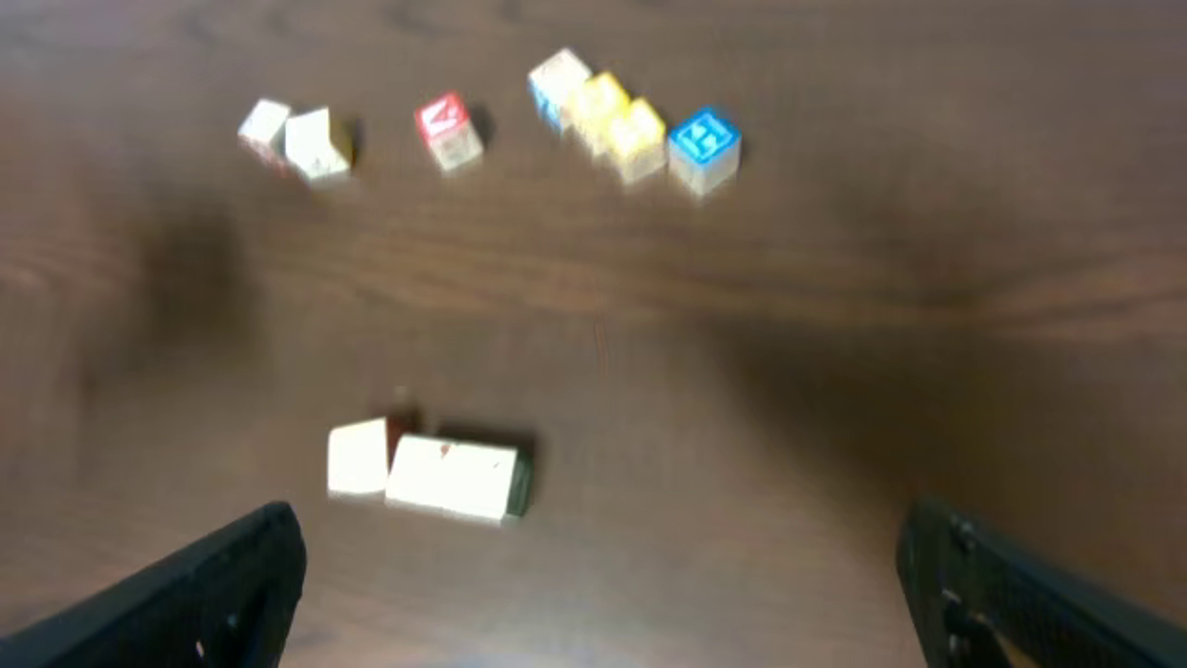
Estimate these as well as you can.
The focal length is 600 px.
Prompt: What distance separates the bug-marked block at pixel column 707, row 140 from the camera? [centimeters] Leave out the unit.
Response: 33.2

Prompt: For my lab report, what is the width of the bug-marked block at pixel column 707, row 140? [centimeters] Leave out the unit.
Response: 4.1

